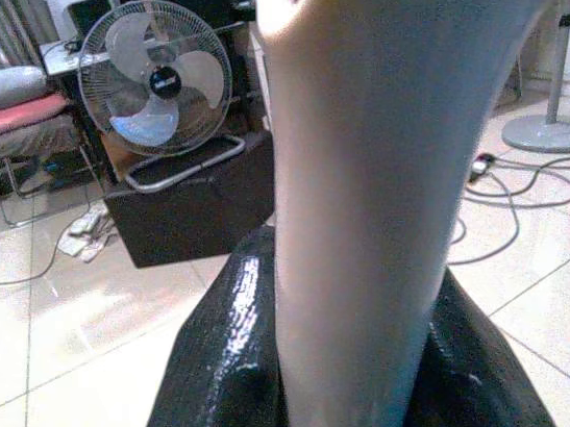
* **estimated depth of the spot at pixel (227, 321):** 61 millimetres
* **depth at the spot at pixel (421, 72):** 56 millimetres
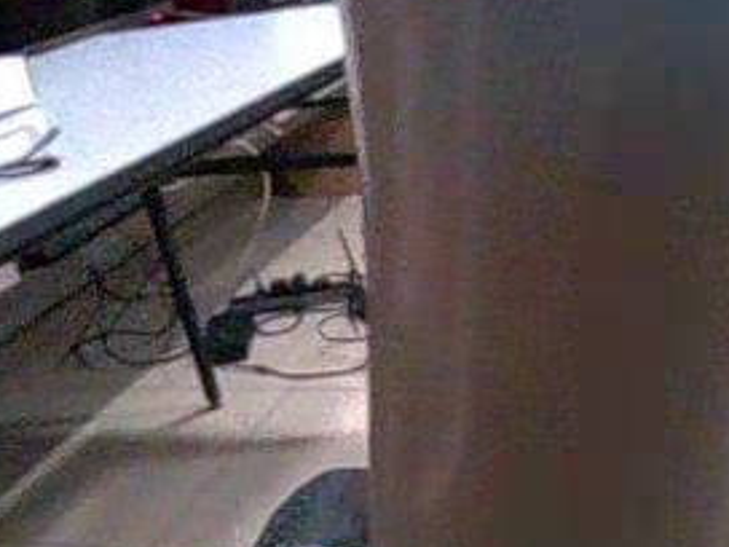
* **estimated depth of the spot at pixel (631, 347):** 59 millimetres
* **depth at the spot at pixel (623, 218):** 57 millimetres
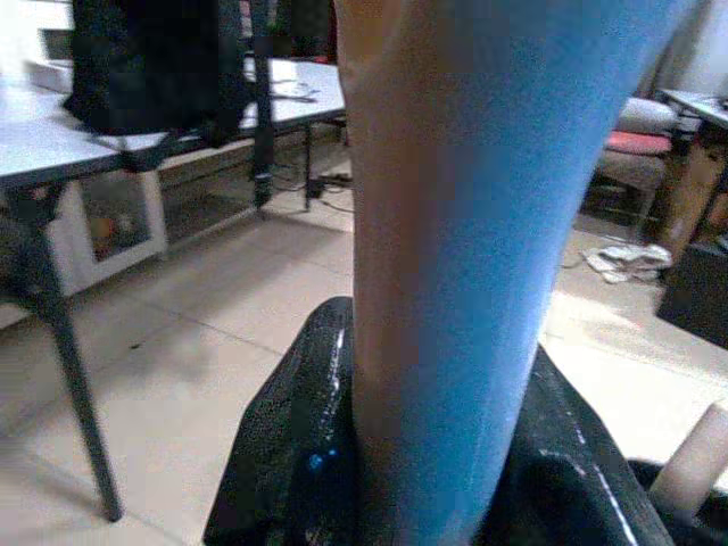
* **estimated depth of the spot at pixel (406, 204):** 60 millimetres
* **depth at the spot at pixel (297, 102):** 1063 millimetres
